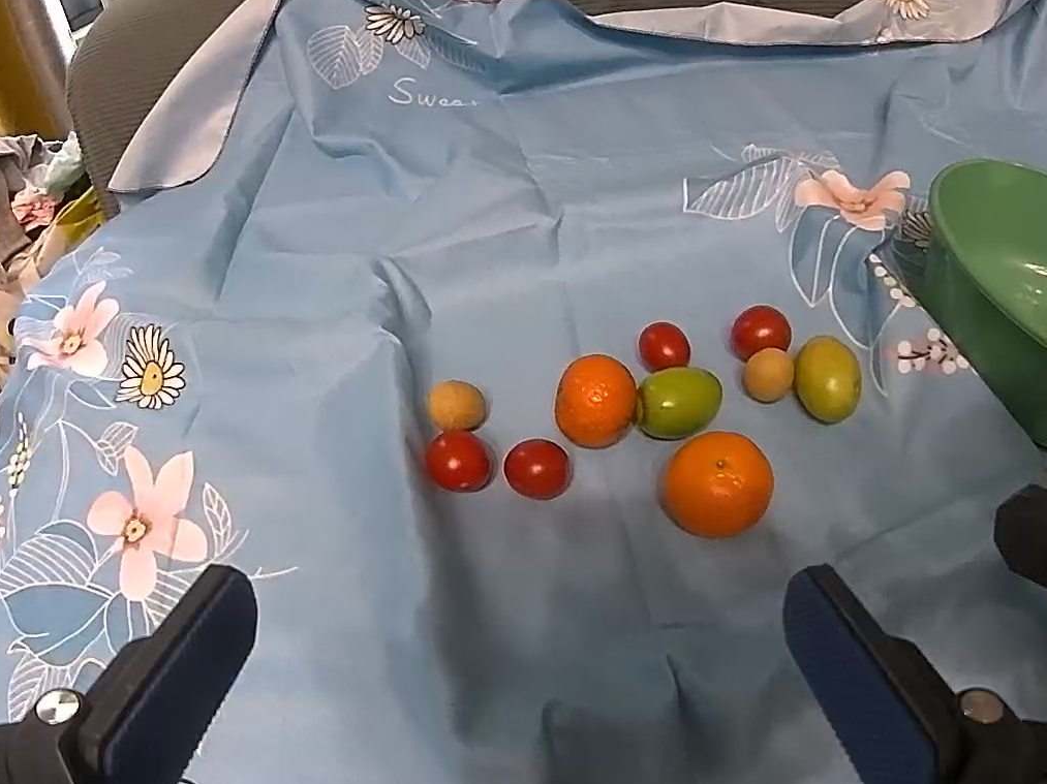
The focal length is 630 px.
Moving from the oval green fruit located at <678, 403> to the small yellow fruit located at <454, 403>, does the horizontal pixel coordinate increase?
No.
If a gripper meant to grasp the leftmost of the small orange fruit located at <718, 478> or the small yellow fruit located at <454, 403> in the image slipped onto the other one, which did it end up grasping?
The small orange fruit.
